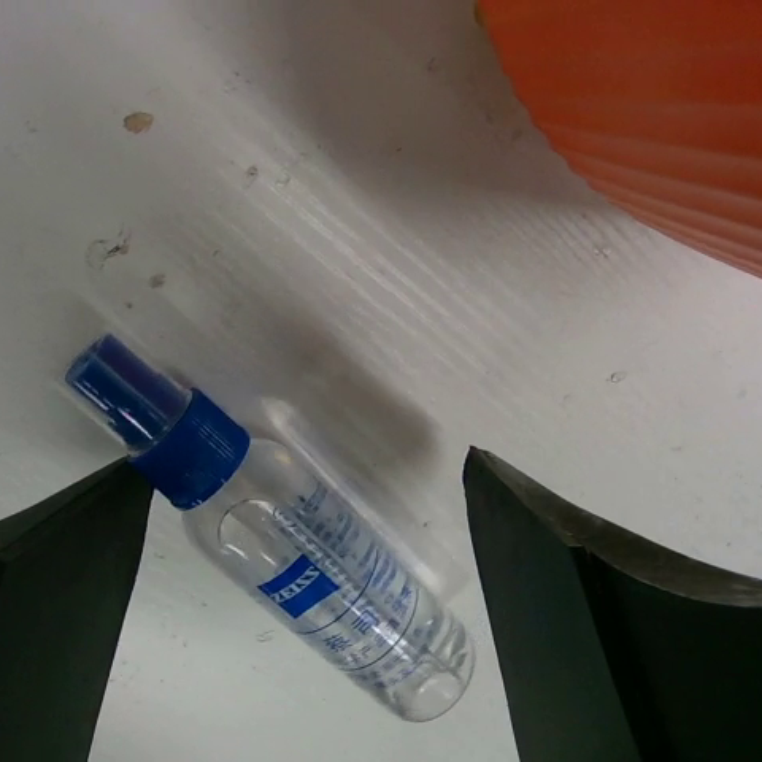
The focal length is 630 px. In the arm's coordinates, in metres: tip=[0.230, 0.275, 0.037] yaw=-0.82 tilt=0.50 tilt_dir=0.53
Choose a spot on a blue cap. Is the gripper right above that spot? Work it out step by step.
Blue cap: at (186, 443)
Going straight down, the gripper lands at: (306, 466)
Gap right in the image ≈ -0.025 m
Gap up in the image ≈ 0.015 m
Image right, in the arm's axes = (cos(yaw), sin(yaw)) = (cos(-0.82), sin(-0.82)) = (0.682, -0.731)
Image up, in the arm's axes = (-sin(yaw), cos(yaw)) = (0.731, 0.682)
Move = gap right × image right + gap up × image up = -0.025 × (0.682, -0.731) + 0.015 × (0.731, 0.682) = (-0.006, 0.029) m
New position = tip + move = (0.230, 0.275) + (-0.006, 0.029) = (0.224, 0.304) m
Distance to move = √((-0.006)² + 0.029²) = 0.030 m
Lined up (within 0.02 m)? 0.030 ≥ 0.02, so no
